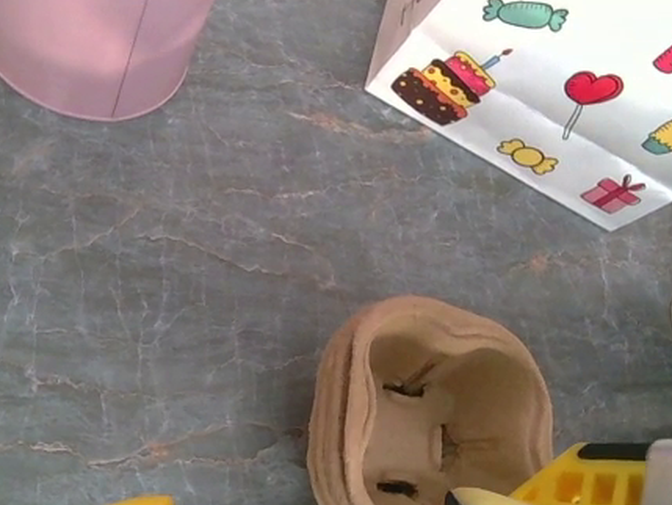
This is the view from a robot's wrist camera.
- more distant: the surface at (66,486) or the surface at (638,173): the surface at (638,173)
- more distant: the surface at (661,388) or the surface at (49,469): the surface at (661,388)
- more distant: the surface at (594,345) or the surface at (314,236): the surface at (594,345)
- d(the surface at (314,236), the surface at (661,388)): 26.8 centimeters
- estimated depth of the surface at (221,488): 26.2 centimeters
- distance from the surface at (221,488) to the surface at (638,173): 31.6 centimeters
